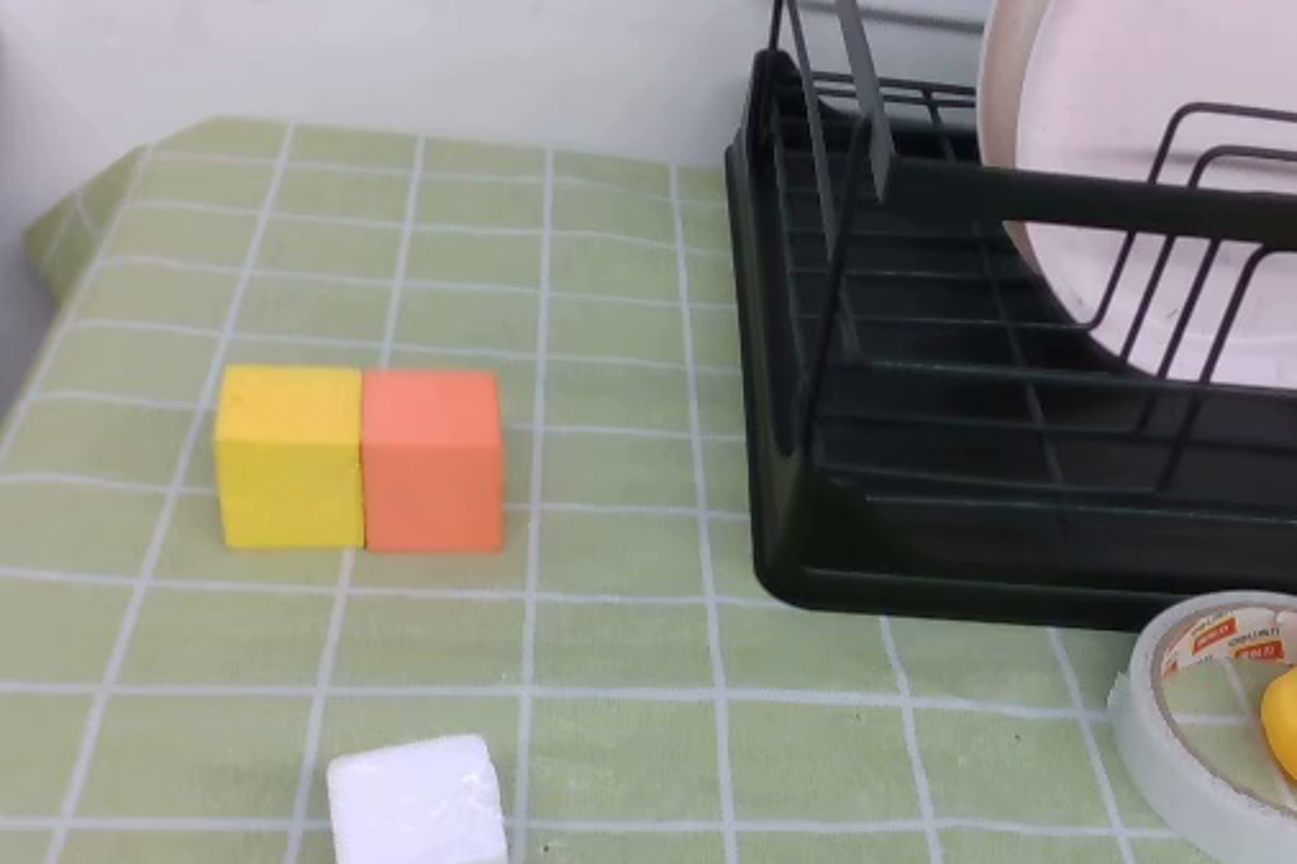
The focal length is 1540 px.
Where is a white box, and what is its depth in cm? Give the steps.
Location: (419, 824)
Edges: (338, 855), (503, 831)
Span in pixels = √((503 - 338)² + (855 - 831)²) = 167 px
True span ≈ 3.3 cm
Depth = focal length × true span / span in pixels = 1540 × 3.3 / 167 = 30.4 cm
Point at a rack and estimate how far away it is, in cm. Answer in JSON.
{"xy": [959, 462], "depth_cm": 45.4}
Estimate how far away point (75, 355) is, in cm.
48.2
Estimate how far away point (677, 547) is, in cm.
44.9
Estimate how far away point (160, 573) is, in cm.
41.1
